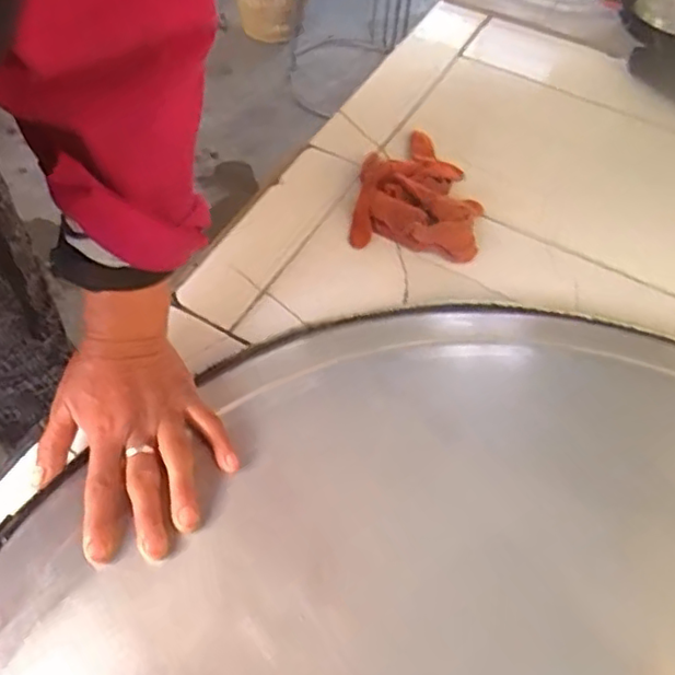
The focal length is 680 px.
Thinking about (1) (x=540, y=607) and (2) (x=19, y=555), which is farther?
(2) (x=19, y=555)

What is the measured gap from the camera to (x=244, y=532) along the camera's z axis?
0.43m

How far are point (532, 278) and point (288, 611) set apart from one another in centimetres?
39.3

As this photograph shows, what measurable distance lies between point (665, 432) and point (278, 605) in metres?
0.30

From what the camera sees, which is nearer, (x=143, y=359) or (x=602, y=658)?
(x=602, y=658)

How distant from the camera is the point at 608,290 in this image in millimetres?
620

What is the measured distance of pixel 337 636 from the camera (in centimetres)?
38.0

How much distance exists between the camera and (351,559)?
411 mm

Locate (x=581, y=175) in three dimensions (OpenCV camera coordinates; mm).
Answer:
(257, -172, 725)

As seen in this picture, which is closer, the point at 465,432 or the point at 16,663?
the point at 16,663

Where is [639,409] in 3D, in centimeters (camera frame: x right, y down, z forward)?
(22.0, 5.2, 50.9)

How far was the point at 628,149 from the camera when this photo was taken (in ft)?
2.46

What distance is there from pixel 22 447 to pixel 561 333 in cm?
42.9

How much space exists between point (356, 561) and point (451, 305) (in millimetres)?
248

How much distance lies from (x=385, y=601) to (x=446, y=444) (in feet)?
0.37

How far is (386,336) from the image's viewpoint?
0.55 metres

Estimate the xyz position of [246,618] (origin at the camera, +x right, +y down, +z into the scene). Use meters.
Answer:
(-0.053, 0.160, 0.390)

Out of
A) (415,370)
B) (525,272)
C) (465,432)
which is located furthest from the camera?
(525,272)

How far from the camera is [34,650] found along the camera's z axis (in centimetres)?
39.5

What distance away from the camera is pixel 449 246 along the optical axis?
0.62 metres

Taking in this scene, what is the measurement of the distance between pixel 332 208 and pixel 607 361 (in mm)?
282

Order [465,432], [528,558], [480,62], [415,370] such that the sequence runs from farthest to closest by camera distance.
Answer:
[480,62] → [415,370] → [465,432] → [528,558]

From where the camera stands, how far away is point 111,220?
400 millimetres
